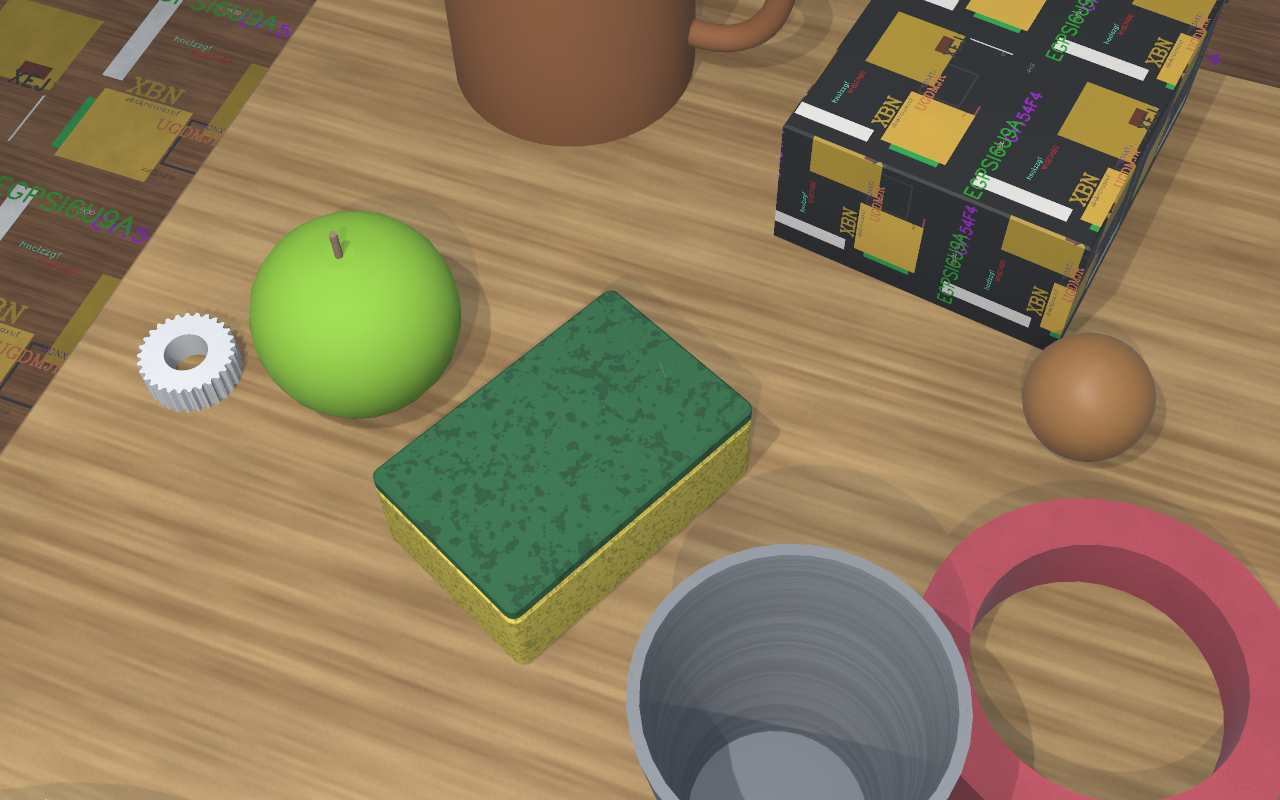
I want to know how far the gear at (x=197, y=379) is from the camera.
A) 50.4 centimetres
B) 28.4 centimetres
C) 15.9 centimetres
A)
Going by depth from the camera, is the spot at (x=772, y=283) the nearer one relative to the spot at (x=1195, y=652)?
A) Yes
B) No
B)
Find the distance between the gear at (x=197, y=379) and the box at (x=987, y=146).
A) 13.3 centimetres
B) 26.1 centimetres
B)
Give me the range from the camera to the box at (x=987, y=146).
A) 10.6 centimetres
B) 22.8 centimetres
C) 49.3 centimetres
C)
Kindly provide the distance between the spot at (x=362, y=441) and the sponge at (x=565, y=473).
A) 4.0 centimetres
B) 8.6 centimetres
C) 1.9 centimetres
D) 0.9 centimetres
B)
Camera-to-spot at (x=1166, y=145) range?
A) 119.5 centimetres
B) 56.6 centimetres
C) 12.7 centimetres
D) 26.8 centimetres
B)
